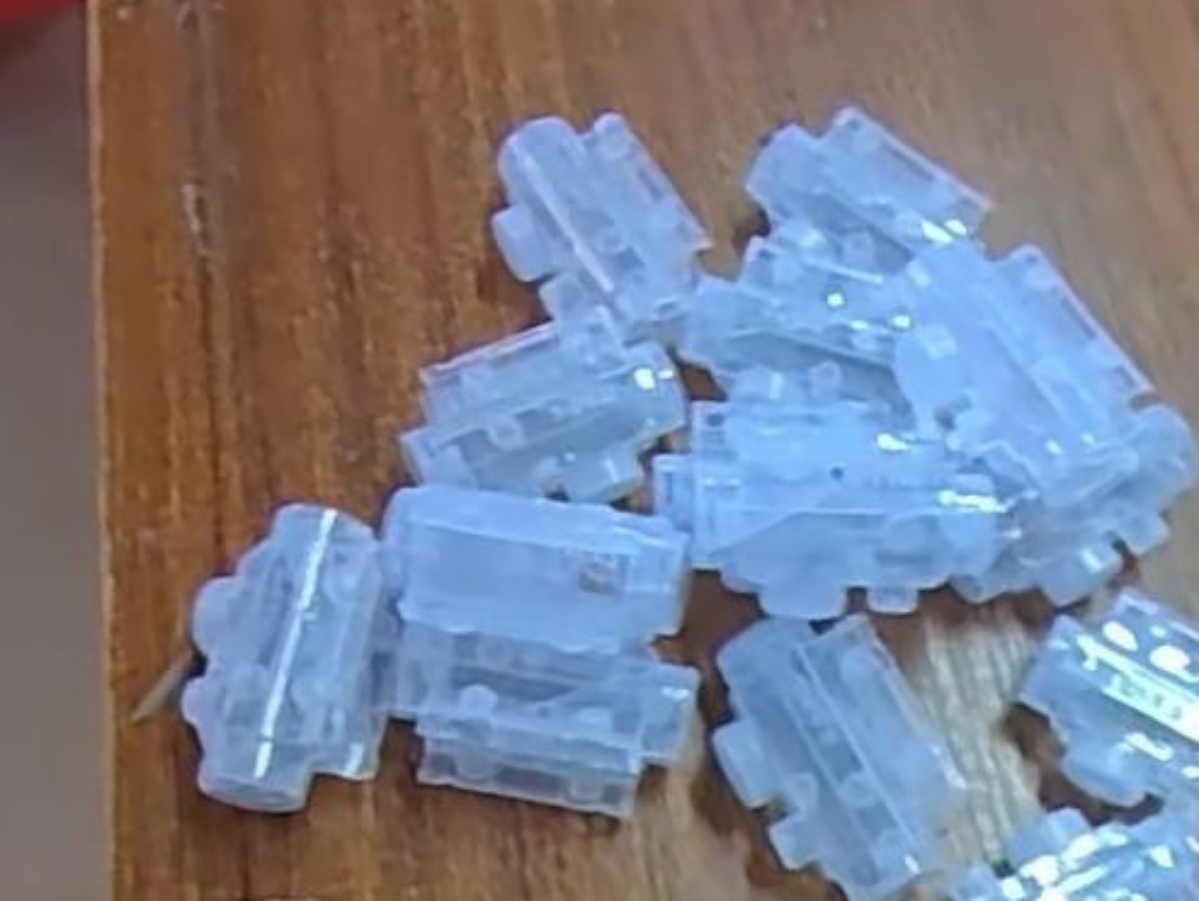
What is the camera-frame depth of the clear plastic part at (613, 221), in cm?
43.4
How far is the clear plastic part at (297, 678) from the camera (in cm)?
36.9
